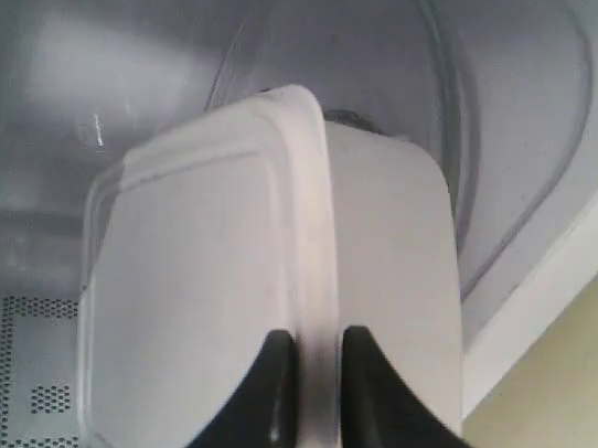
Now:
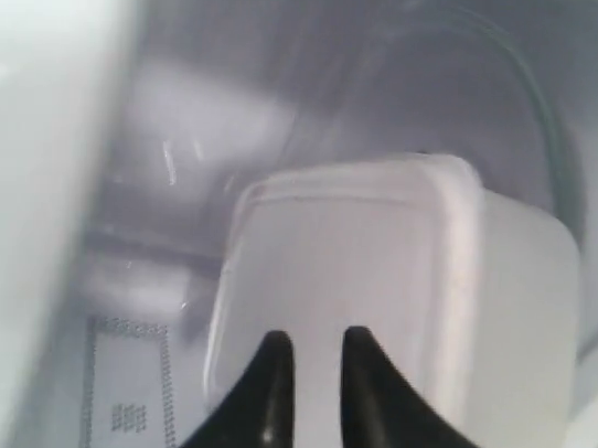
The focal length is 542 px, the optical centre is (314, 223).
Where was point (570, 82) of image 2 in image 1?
[462, 6]
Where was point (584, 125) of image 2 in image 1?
[476, 51]
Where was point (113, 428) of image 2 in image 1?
[32, 412]
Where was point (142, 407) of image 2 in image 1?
[65, 387]
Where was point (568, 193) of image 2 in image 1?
[463, 125]
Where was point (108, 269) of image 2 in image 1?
[22, 248]
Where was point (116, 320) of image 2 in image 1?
[34, 301]
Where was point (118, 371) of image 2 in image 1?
[38, 353]
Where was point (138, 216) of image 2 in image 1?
[50, 190]
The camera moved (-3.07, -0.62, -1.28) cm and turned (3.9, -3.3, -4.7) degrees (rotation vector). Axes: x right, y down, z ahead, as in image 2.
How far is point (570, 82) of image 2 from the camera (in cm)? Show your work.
In image 1: (462, 6)
Lens distortion: small
With the camera's turn undone = (462, 6) rotated by (-3.9, 3.3, 4.7) degrees = (508, 58)
Disparity in x = 508 - 570 = -62 px
Pixels from centre = 508 - 314 = 194 px
Depth = (focal length * move right - pixels from centre * move ahead) / disparity = (542 * (-3.07) - 194 * (-1.28)) / (-62) = (-1663.94 - (-248.32)) / (-62) = -1415.62 / (-62) = 22.8 cm
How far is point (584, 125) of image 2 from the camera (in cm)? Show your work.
In image 1: (476, 51)
Lens distortion: small
With the camera's turn undone = (476, 51) rotated by (-3.9, 3.3, 4.7) degrees = (519, 103)
Disparity in x = 519 - 584 = -65 px
Pixels from centre = 519 - 314 = 205 px
Depth = (focal length * move right - pixels from centre * move ahead) / disparity = (542 * (-3.07) - 205 * (-1.28)) / (-65) = (-1663.94 - (-262.4)) / (-65) = -1401.54 / (-65) = 21.6 cm
